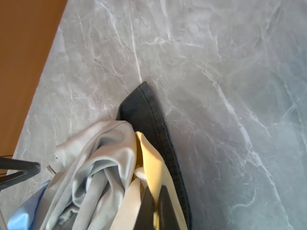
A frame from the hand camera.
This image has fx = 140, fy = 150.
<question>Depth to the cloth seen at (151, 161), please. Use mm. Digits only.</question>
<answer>94</answer>
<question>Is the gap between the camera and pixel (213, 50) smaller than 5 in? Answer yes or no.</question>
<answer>No</answer>
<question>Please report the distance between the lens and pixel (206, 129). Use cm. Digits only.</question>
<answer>19.3</answer>
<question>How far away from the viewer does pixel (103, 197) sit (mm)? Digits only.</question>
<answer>152</answer>
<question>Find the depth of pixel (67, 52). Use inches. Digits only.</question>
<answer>14.9</answer>
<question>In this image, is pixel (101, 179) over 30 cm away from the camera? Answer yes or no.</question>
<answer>No</answer>
